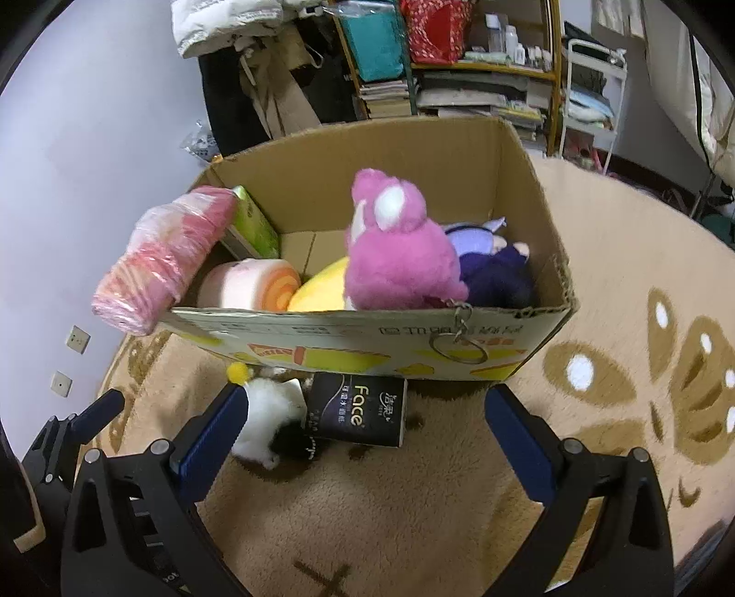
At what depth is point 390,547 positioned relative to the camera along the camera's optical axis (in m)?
0.134

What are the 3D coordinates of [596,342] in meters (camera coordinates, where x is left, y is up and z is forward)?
(-0.177, -0.029, 0.165)

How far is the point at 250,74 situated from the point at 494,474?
1.084 m

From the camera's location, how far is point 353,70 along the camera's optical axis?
70.6 cm

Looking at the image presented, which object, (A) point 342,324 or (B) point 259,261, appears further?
(B) point 259,261

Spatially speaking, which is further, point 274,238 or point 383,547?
point 274,238

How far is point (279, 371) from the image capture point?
0.709ft

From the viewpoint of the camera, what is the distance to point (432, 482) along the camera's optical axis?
0.500 ft

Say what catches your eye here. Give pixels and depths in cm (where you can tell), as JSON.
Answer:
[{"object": "black tissue pack", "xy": [359, 409], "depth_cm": 17.0}, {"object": "rolled pink-orange towel", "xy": [251, 283], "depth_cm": 16.4}, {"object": "tan patterned rug", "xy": [620, 285]}, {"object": "keyring", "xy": [460, 352]}]

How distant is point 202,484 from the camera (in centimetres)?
6.2

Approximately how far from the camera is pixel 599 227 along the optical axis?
8.49 inches

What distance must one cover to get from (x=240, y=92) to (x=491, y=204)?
0.924 meters

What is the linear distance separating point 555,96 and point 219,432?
1.044 metres

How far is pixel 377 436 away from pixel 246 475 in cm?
11.6

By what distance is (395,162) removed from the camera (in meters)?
0.190

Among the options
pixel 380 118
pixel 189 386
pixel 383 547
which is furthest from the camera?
pixel 380 118

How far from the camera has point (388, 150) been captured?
182 mm

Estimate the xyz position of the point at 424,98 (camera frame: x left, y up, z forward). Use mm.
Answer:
(-194, 689, 753)
